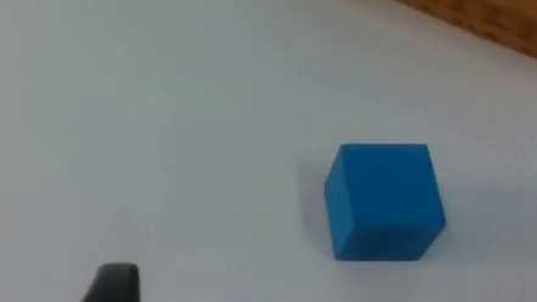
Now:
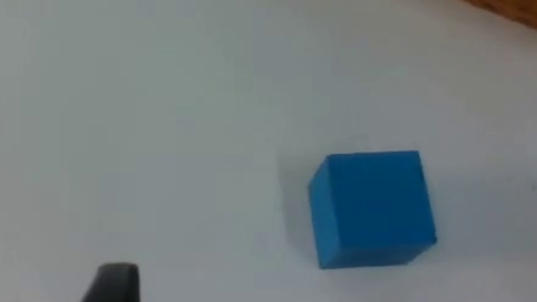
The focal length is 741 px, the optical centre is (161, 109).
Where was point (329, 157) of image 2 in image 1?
[342, 146]
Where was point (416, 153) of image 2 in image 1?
[425, 146]
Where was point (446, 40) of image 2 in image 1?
[453, 65]
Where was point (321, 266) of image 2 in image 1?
[336, 256]
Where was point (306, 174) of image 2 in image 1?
[321, 175]
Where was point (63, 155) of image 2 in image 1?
[93, 149]
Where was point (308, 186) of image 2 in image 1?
[324, 183]
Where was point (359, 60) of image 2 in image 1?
[371, 78]
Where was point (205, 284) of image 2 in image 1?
[223, 269]
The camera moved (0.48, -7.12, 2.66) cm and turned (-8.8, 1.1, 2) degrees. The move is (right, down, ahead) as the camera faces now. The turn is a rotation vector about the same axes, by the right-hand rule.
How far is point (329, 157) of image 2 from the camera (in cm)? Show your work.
Same point in image 1: (342, 146)
Lens distortion: small
Without the rotation = (342, 146) rotated by (8.8, -1.1, -2) degrees = (327, 26)
Disparity in y = 26 − 157 = -131 px
Pixels from centre = 26 − 109 = -83 px
Depth = (focal length × move down − pixels from centre × move ahead) / disparity = (741 × (-7.12) − (-83) × 2.66) / (-131) = (-5275.92 − (-220.78)) / (-131) = -5055.14 / (-131) = 38.6 cm
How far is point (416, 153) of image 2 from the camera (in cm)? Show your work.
Same point in image 1: (425, 146)
Lens distortion: small
Without the rotation = (425, 146) rotated by (8.8, -1.1, -2) degrees = (409, 23)
Disparity in y = 23 − 153 = -130 px
Pixels from centre = 23 − 109 = -86 px
Depth = (focal length × move down − pixels from centre × move ahead) / disparity = (741 × (-7.12) − (-86) × 2.66) / (-130) = (-5275.92 − (-228.76)) / (-130) = -5047.16 / (-130) = 38.8 cm
